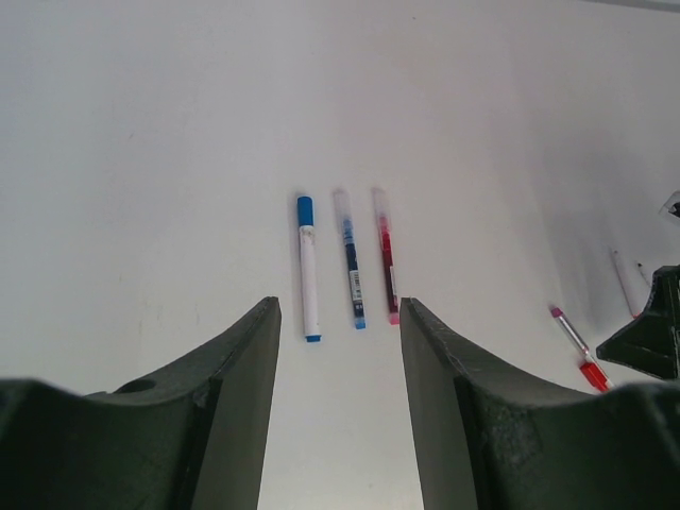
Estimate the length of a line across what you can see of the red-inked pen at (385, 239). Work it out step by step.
Real span ≈ 14.6 cm
Edges: (379, 189), (396, 324)
Span in the image = sqrt((396 - 379)^2 + (324 - 189)^2) = 136 px
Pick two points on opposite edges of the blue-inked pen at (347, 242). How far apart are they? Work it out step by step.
Real span ≈ 14.7 cm
Edges: (340, 190), (359, 329)
Span in the image = sqrt((359 - 340)^2 + (329 - 190)^2) = 140 px
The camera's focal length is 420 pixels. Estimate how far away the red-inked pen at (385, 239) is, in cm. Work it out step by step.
Depth = focal length * real span / span in the image = 420 * 14.6 / 136 = 45.1 cm
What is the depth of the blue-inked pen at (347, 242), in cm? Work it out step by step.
Depth = focal length * real span / span in the image = 420 * 14.7 / 140 = 44.1 cm
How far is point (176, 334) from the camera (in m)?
0.37
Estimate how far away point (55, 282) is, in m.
0.36
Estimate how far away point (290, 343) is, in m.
0.39
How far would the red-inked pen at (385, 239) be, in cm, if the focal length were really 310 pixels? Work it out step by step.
Depth = focal length * real span / span in the image = 310 * 14.6 / 136 = 33.3 cm
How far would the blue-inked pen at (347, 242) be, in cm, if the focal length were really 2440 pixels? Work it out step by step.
Depth = focal length * real span / span in the image = 2440 * 14.7 / 140 = 256.2 cm
